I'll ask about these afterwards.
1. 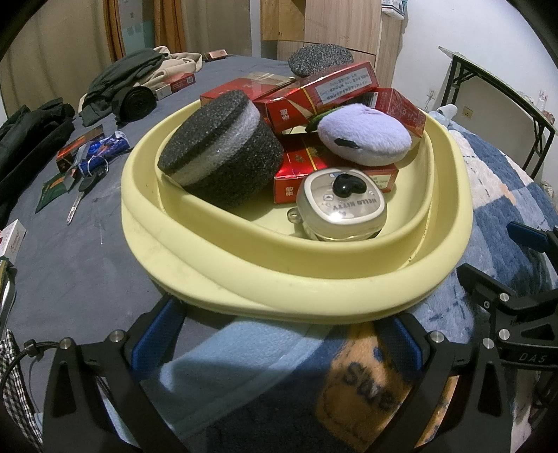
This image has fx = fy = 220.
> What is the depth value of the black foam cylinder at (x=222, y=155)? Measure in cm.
around 8.9 centimeters
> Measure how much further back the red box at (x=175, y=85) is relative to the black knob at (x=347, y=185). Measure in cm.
around 18.4 centimeters
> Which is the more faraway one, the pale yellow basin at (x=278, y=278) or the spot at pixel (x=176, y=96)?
the spot at pixel (x=176, y=96)
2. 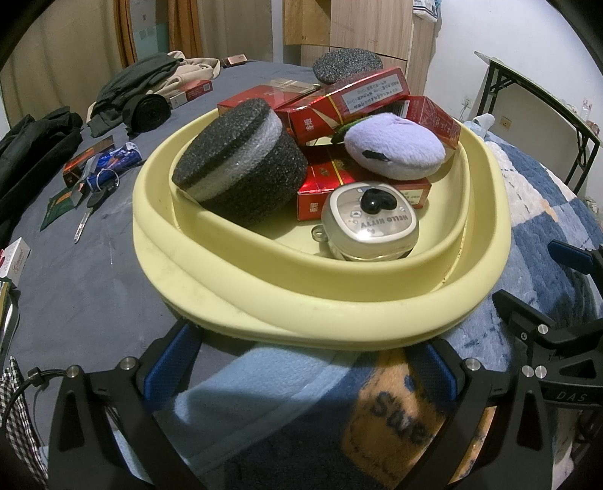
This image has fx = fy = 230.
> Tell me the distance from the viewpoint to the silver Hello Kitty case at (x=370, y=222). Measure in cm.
around 9.3 centimeters
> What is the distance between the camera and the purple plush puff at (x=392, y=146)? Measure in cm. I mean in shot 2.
around 9.9 centimeters
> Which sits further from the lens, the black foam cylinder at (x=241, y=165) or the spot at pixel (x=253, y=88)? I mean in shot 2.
the spot at pixel (x=253, y=88)
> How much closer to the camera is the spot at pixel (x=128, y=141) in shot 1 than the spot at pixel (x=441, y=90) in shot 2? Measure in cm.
107.6 centimeters
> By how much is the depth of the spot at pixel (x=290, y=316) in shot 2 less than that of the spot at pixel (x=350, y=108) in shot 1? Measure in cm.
4.5 centimeters
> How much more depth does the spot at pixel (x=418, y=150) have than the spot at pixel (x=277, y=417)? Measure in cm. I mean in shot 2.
around 3.2 centimeters
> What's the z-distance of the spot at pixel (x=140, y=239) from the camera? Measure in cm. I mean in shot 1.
around 8.4 centimeters
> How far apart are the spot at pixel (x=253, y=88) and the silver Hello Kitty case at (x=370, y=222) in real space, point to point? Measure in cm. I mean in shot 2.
around 17.0 centimeters
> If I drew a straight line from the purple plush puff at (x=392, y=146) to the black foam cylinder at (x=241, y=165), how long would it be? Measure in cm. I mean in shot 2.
around 7.1 centimeters
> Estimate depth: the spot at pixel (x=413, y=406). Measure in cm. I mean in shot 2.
around 7.5 centimeters
